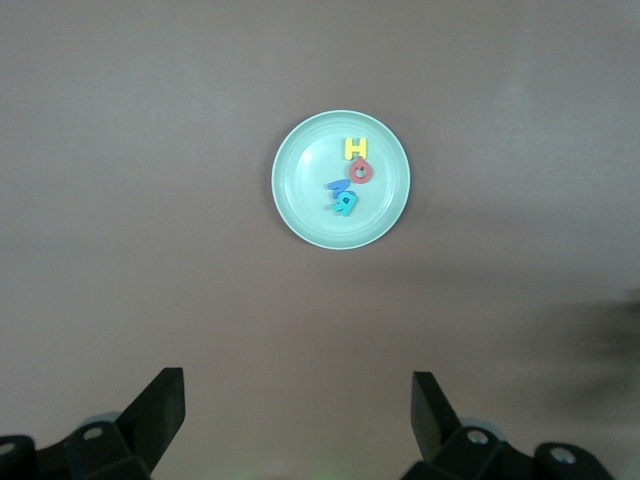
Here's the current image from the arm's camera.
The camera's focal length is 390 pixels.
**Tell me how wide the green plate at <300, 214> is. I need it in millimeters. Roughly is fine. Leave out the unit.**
201

